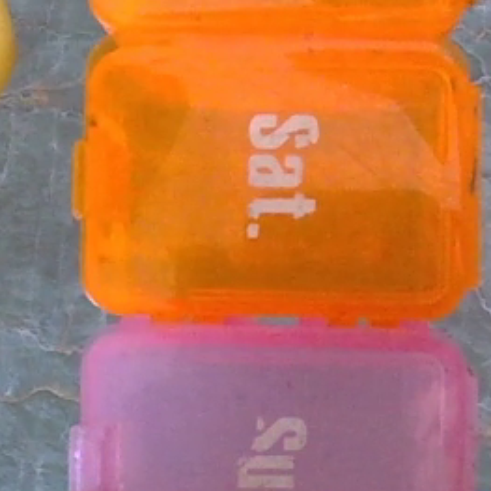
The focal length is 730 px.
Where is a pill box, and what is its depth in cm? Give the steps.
Pixel: (282, 176)
Opposite edges: (75, 176), (478, 181)
Span in pixels = sqrt((478 - 75)^2 + (181 - 176)^2) = 403 px
True span ≈ 4.1 cm
Distance from the camera = focal length * true span / span in pixels = 730 * 4.1 / 403 = 7.4 cm
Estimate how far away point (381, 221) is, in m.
0.071
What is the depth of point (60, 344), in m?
0.237
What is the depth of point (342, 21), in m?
0.072
